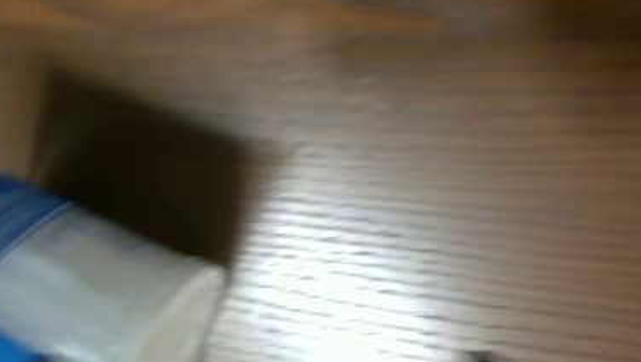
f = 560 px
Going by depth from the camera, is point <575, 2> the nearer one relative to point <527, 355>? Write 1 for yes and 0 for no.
1
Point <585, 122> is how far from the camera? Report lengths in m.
Roughly 0.146 meters.
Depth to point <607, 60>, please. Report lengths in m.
Roughly 0.141 meters.
